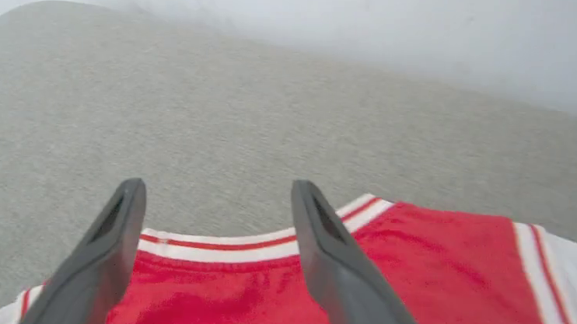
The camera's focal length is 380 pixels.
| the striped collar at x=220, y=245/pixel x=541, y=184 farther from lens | Pixel x=541, y=184. |
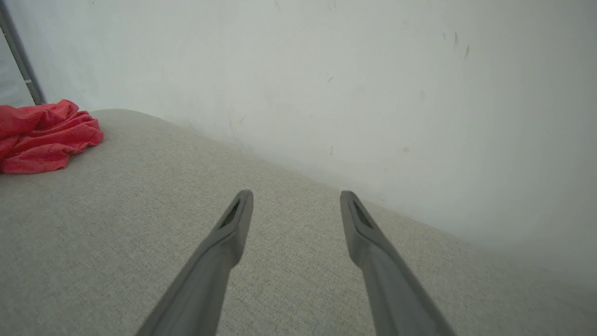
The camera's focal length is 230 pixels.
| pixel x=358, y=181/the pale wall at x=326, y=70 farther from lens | Pixel x=358, y=181. |
